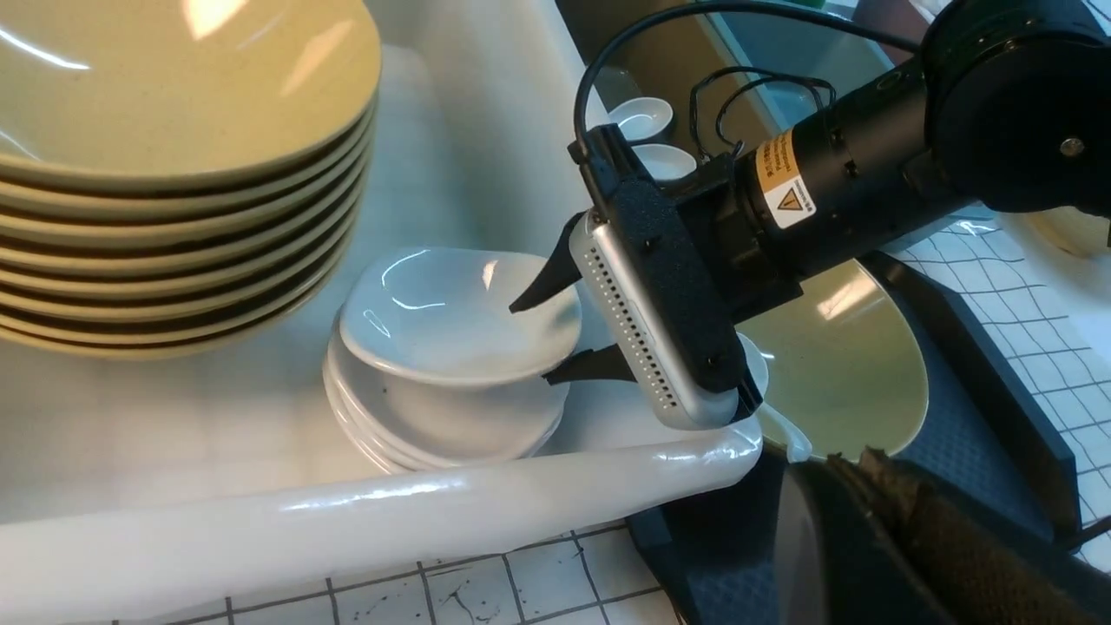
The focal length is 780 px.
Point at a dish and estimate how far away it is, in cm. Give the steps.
Pixel: (430, 328)
Edges: (341, 310), (581, 326)
Size in the image = sqrt((581 - 341)^2 + (326 - 310)^2) = 241 px
Real size: about 12.9 cm
Depth = focal length * real size / size in the image = 780 * 12.9 / 241 = 41.8 cm
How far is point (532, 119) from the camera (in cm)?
52.1
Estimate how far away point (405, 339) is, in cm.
41.9
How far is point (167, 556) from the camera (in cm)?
25.7
